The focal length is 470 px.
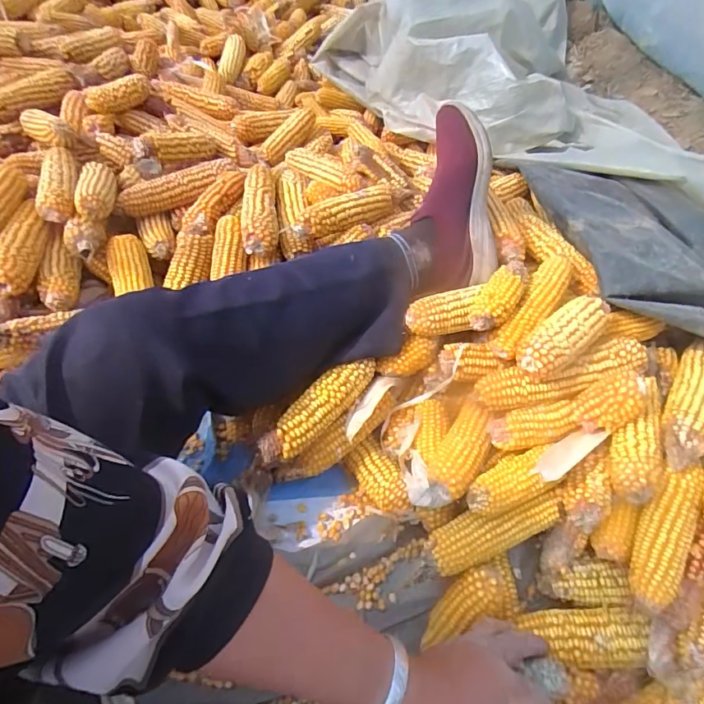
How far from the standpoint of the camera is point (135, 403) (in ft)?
1.34

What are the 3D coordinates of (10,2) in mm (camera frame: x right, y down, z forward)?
(-700, -720, 944)

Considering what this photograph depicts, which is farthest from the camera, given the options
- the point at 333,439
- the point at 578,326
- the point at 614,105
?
the point at 614,105

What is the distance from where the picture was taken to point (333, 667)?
32.8cm

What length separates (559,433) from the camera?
51.2 cm

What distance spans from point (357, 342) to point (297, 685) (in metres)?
0.31

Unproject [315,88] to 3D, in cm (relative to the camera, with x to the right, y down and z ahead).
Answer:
(-8.6, -62.1, 105.3)

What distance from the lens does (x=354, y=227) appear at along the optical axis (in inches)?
24.49

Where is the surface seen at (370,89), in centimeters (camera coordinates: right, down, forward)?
(4.3, -58.9, 99.9)

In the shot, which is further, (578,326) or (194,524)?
(578,326)

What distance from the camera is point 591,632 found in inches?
18.05

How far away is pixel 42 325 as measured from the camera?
0.54 meters

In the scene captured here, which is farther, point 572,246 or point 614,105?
point 614,105

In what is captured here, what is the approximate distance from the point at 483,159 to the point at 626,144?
48.2 cm

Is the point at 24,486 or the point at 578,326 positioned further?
the point at 578,326

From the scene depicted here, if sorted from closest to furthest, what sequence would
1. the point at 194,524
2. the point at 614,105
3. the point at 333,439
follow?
the point at 194,524, the point at 333,439, the point at 614,105

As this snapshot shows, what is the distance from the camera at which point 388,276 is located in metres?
0.55

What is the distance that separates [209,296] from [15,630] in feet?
0.95

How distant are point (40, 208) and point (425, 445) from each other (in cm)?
57.2

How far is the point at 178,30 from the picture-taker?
1.04 m

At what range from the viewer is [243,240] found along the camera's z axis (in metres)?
0.60

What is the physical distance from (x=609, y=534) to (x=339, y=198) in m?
0.51

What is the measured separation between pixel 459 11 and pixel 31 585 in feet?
3.65
